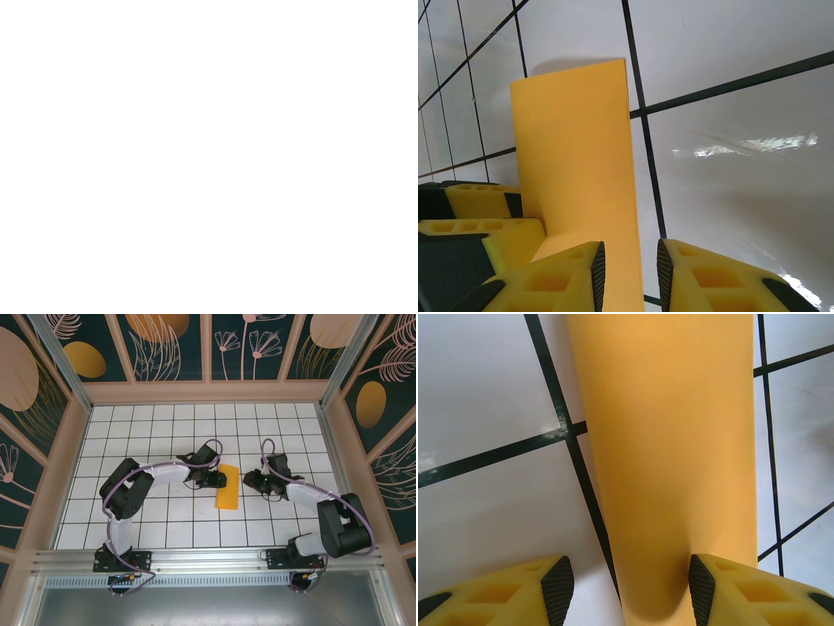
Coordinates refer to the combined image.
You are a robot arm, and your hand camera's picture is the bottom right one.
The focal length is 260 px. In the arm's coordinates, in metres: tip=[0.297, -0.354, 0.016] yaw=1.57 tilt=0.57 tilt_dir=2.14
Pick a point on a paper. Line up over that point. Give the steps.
Paper: at (671, 443)
Going straight down, the gripper lands at: (628, 565)
Offset right in the picture ≈ 0.018 m
Offset up in the picture ≈ 0.044 m
Picture right, in the arm's axes = (cos(yaw), sin(yaw)) = (cos(1.57), sin(1.57)) = (0.001, 1.000)
Picture up, in the arm's axes = (-sin(yaw), cos(yaw)) = (-1.000, 0.001)
Move = offset right * picture right + offset up * picture up = 0.018 * (0.001, 1.000) + 0.044 * (-1.000, 0.001) = (-0.044, 0.018) m
Target = tip + move = (0.297, -0.354) + (-0.044, 0.018) = (0.253, -0.336) m
Length of the move = sqrt((-0.044)^2 + 0.018^2) = 0.048 m
Lined up before the move (within 0.02 m)? 0.048 >= 0.02, so no
